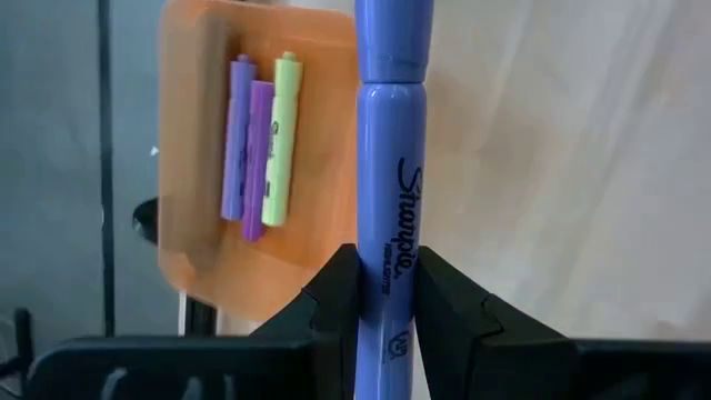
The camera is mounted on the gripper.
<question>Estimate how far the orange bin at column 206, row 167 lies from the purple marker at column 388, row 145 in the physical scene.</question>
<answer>It comes to 8.3 inches.</answer>
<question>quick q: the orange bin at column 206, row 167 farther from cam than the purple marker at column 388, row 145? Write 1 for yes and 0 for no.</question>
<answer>1</answer>
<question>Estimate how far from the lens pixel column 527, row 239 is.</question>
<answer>I'd say 8.7 inches.</answer>
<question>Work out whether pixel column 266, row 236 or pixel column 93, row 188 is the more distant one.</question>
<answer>My answer is pixel column 93, row 188.</answer>
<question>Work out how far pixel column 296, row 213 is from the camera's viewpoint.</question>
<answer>I'd estimate 10.8 inches.</answer>
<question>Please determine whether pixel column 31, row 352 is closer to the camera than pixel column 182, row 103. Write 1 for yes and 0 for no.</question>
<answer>0</answer>
